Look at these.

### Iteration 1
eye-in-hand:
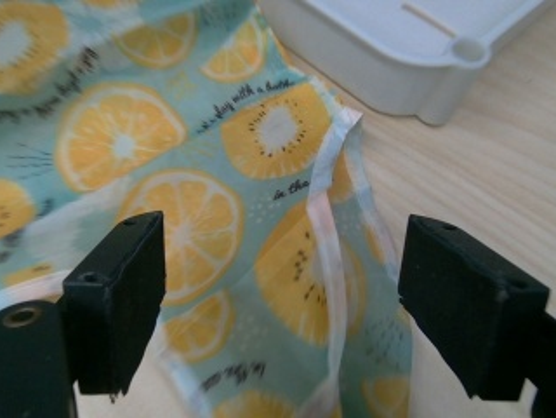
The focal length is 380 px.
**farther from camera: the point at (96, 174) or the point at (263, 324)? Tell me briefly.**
The point at (96, 174) is the more distant one.


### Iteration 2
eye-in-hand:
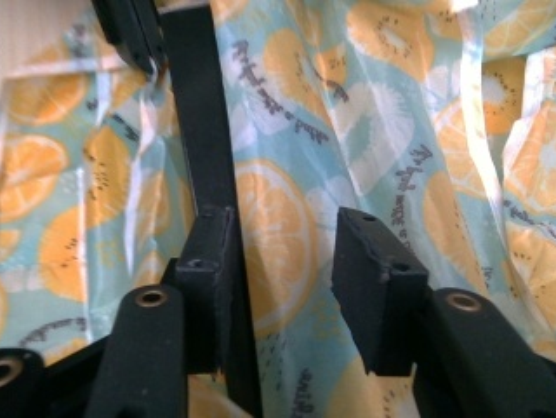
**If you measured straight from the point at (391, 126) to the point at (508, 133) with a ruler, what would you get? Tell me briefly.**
It's about 6.9 cm.

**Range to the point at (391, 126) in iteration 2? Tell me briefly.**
I'd estimate 18.6 cm.

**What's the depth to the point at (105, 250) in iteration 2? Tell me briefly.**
Approximately 16.0 cm.

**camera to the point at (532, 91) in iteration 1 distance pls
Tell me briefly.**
I'd say 18.9 cm.

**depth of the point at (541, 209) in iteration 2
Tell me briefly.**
It's roughly 19.0 cm from the lens.

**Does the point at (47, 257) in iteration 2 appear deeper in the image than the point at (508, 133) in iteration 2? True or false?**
False.

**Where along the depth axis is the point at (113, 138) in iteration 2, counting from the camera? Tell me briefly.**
About 17.5 cm.

